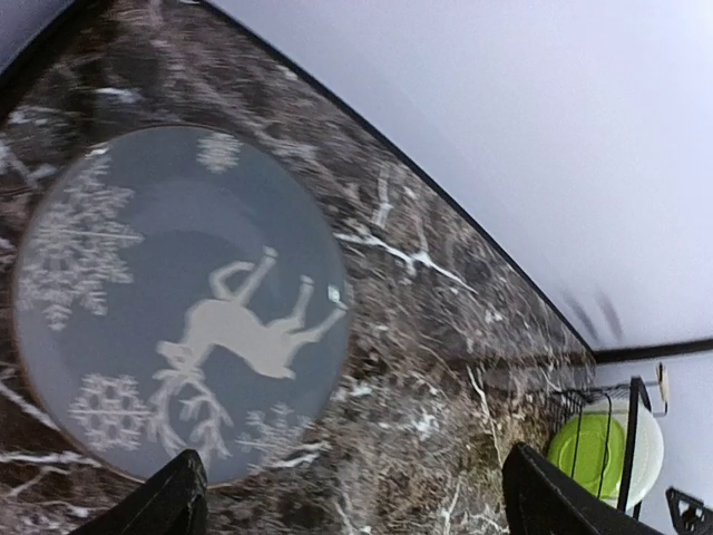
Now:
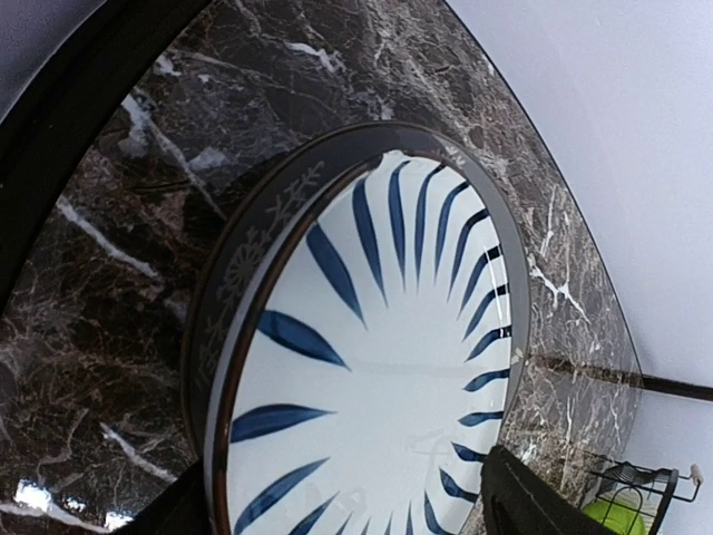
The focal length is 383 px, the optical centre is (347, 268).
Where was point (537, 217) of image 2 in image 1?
[364, 192]
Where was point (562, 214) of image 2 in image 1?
[401, 188]
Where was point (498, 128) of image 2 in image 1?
[302, 122]
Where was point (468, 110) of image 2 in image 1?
[264, 111]
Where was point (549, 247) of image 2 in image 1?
[389, 219]
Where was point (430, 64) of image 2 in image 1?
[222, 82]
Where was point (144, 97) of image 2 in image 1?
[5, 138]
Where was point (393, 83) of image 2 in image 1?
[183, 101]
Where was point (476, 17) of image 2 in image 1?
[278, 38]
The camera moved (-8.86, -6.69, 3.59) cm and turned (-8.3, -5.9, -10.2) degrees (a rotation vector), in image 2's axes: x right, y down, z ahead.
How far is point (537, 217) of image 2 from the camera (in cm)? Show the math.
Match in image 1: (364, 192)
Lens distortion: too large to triangulate
Depth ~ 28.1 cm
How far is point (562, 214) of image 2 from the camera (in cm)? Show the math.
Match in image 1: (401, 188)
Lens distortion: too large to triangulate
Depth ~ 31.1 cm
